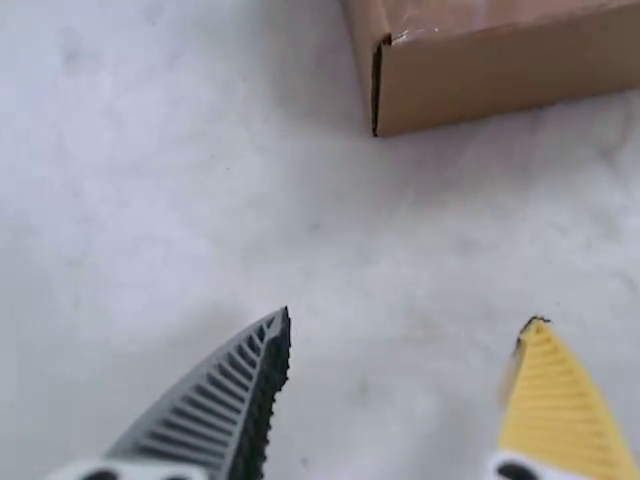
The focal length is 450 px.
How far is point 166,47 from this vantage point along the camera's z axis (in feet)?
0.60

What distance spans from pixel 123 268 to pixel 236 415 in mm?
95

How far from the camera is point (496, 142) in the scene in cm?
16.0

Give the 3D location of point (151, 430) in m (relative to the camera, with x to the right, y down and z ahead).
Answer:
(-0.030, 0.033, 0.080)

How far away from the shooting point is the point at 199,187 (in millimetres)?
166

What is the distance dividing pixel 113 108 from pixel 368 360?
0.450 feet

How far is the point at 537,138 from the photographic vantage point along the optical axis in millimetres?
160

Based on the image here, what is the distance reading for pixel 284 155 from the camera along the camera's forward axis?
0.546 feet

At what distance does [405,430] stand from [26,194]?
16.1 centimetres

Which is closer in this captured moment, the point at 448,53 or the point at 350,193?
the point at 448,53

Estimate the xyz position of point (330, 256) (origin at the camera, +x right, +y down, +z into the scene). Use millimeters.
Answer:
(3, 5, 155)

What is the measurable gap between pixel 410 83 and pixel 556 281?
0.08 meters

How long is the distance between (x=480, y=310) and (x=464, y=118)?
6.8cm

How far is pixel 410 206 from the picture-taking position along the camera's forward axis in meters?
0.16

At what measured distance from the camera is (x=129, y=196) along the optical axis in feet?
0.55

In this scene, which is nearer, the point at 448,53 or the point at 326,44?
the point at 448,53

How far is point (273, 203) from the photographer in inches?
6.37

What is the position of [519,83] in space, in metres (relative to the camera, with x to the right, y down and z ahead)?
(0.064, -0.051, 0.146)

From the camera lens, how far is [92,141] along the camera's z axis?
17.6 cm

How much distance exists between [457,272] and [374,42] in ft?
0.25
